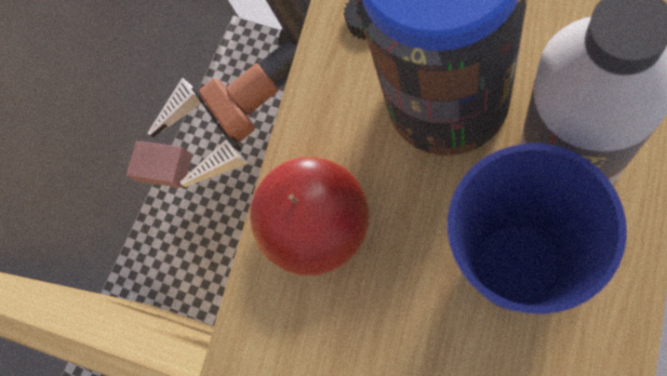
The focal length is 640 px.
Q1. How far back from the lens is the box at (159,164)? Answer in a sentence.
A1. The depth is 84.4 centimetres.

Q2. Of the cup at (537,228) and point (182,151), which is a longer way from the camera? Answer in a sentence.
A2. Point (182,151) is deeper.

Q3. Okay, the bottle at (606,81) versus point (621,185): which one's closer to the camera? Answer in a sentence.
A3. It looks like the bottle at (606,81) is nearer.

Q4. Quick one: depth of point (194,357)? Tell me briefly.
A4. 50.8 centimetres or so.

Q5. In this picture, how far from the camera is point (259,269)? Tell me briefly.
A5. 39.1 centimetres.

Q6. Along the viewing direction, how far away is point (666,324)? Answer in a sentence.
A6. It's roughly 164.7 centimetres from the lens.

